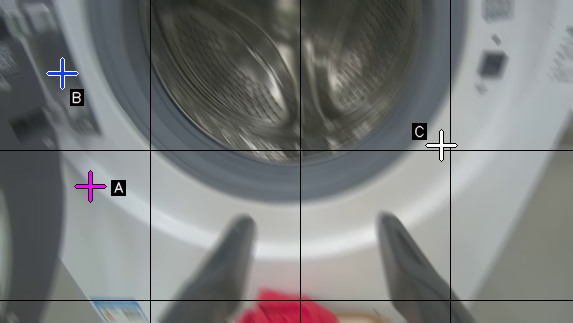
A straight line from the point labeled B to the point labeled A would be 0.12 meters long.
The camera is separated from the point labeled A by 0.35 meters.
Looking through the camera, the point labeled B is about 0.29 meters away.
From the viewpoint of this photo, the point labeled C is 0.32 meters away.
